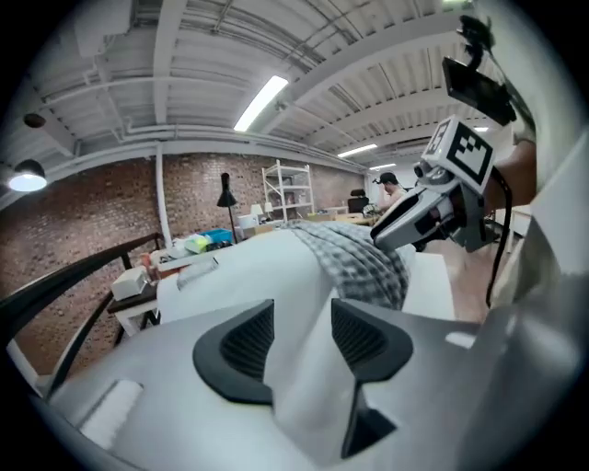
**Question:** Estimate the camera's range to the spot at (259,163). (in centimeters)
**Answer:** 303.6cm

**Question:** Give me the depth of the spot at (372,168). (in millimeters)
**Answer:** 5194mm

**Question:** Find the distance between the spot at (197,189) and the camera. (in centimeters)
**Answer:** 221.6cm

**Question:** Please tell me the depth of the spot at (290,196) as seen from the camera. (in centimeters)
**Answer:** 374.9cm

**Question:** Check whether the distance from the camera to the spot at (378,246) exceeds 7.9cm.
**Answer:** yes

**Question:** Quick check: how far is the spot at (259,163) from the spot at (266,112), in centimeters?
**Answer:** 115.3cm

